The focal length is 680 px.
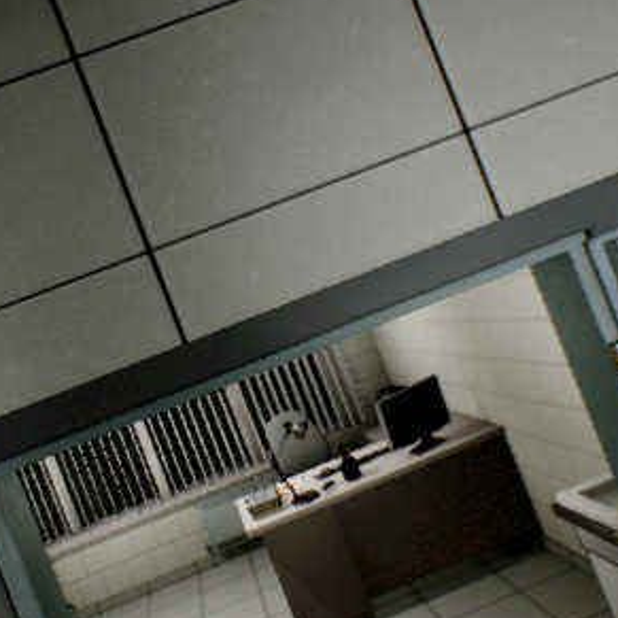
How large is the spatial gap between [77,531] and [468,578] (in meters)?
3.69

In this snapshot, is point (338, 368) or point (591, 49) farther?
point (338, 368)

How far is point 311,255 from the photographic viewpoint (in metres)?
1.63

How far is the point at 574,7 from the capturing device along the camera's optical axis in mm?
1773

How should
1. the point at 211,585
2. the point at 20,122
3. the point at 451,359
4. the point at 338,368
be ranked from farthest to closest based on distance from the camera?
the point at 338,368, the point at 211,585, the point at 451,359, the point at 20,122

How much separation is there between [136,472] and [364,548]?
2829mm

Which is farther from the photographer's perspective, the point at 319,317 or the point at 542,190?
the point at 542,190

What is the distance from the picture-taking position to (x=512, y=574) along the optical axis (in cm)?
458

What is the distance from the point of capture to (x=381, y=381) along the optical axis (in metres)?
6.84

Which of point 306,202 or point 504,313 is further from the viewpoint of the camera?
point 504,313

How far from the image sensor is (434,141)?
5.56ft

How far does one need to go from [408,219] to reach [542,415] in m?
2.77

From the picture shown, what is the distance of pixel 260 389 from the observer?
22.1 ft

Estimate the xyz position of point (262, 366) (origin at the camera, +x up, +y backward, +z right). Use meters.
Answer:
(-0.13, -1.60, -0.12)

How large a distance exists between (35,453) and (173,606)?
4.93m

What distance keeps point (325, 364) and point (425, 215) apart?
5222mm

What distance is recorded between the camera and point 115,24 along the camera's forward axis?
1555 mm

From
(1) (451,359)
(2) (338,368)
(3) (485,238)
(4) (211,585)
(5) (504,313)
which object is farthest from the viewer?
(2) (338,368)

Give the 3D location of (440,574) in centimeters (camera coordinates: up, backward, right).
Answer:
(-183, -488, 87)

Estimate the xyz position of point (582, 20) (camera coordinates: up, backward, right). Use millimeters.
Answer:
(706, -1777, 652)

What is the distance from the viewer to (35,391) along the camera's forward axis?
1494mm

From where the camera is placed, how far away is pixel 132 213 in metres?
1.55

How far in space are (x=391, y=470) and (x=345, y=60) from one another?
3.35m
